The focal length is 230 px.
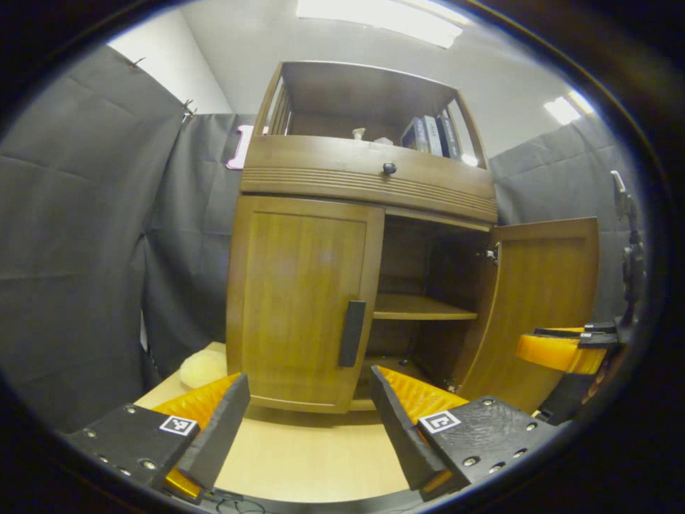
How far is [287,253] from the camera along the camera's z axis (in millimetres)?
415

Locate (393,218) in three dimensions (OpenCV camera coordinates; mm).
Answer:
(113, -95, 483)

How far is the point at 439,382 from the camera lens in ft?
1.847

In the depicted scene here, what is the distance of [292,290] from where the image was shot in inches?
16.49

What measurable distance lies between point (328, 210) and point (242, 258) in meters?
0.193

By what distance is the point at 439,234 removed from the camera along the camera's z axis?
0.710m

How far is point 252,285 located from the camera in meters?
0.407

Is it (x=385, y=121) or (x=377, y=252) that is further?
(x=385, y=121)

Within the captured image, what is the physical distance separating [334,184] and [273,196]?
122 millimetres

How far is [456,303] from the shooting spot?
2.002 ft

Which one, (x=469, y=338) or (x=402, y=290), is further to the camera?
(x=402, y=290)

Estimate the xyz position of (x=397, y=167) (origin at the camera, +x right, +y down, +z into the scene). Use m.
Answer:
(0.125, -0.216, 0.448)

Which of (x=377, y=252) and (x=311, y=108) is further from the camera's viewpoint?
(x=311, y=108)

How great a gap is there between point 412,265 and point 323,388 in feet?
1.974

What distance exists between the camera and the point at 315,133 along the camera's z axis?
0.803 meters

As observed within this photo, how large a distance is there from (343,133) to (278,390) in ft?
3.327

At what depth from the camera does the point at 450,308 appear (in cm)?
56.1
